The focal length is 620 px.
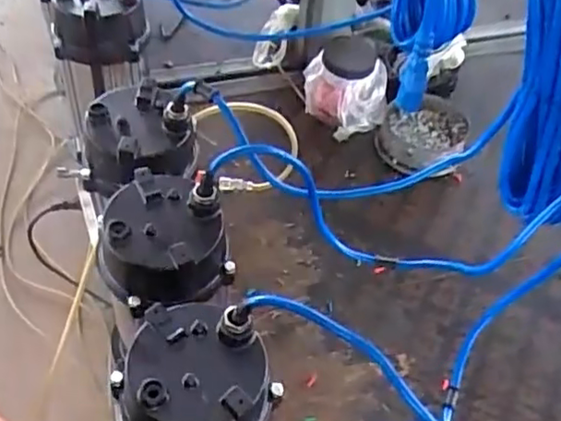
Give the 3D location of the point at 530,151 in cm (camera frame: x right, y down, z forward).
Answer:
(21.2, -5.0, 53.6)

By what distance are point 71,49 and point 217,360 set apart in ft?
1.661

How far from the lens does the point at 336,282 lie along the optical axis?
2.772 feet

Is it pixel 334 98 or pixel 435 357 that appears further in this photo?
pixel 334 98

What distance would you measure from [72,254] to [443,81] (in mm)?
863

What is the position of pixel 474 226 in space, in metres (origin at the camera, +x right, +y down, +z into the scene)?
(0.278, 0.024, 0.896)

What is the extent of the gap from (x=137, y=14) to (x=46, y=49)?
1605 mm

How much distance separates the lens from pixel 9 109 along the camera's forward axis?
2.054 m

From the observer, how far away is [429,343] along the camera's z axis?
81.0 centimetres

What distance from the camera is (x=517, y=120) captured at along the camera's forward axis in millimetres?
525

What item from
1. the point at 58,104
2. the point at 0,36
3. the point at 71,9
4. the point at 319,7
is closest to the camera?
the point at 71,9

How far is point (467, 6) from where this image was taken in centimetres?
66.4

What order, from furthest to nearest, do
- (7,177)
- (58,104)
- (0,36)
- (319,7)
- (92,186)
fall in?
(0,36) > (58,104) > (7,177) > (319,7) > (92,186)

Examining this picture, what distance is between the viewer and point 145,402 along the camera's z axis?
0.450 meters

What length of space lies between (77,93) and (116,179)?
27.6 centimetres

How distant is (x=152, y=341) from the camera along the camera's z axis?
0.489 m

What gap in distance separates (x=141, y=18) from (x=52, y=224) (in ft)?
2.306

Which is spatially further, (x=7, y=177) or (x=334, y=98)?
(x=7, y=177)

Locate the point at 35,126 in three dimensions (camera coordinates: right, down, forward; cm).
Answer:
(-80.0, -27.2, 202.6)

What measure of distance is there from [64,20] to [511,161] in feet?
1.857

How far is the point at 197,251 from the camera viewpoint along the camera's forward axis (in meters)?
0.539

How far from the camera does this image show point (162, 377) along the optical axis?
466mm

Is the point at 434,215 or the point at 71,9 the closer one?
the point at 71,9
